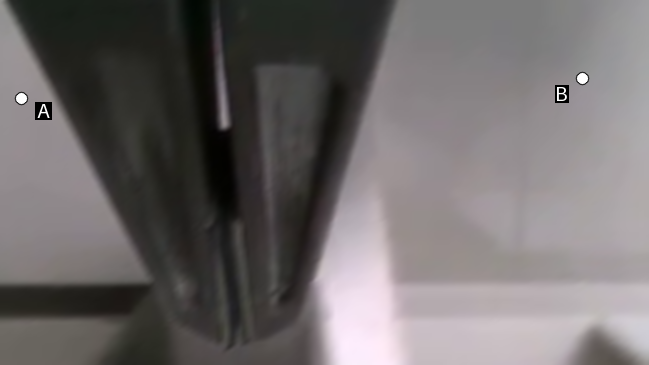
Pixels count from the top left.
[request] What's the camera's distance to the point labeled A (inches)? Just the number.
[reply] 37.1
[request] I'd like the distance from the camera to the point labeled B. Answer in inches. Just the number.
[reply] 37.3
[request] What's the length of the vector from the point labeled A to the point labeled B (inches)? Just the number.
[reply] 25.3
